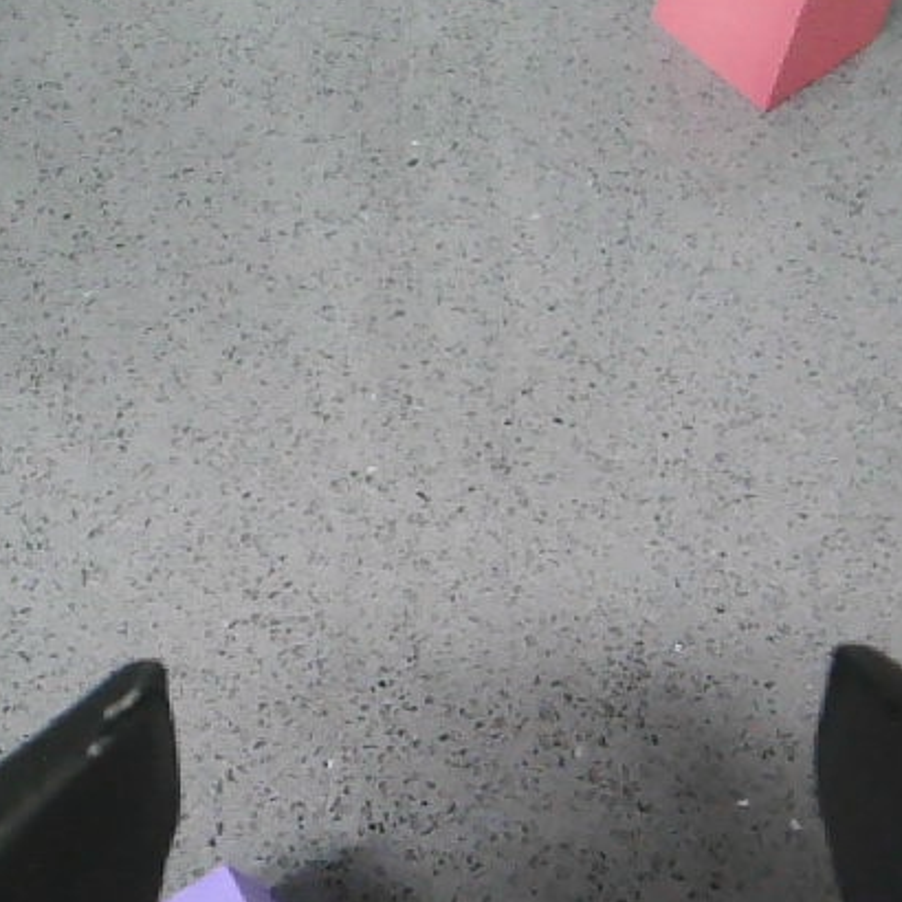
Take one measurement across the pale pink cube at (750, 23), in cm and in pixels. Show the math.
Physical span ≈ 8.3 cm
Opposite edges: (658, 23), (883, 23)
Apparent span = 883 − 658 = 225 px
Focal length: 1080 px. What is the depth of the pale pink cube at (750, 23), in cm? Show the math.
Depth = focal length × physical span ÷ apparent span = 1080 × 8.3 ÷ 225 = 39.8 cm
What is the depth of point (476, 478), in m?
0.330
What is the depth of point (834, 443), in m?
0.342
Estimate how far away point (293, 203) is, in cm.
37.5
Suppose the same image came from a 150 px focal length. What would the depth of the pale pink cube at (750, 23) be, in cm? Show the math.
Depth = focal length × physical span ÷ apparent span = 150 × 8.3 ÷ 225 = 5.5 cm
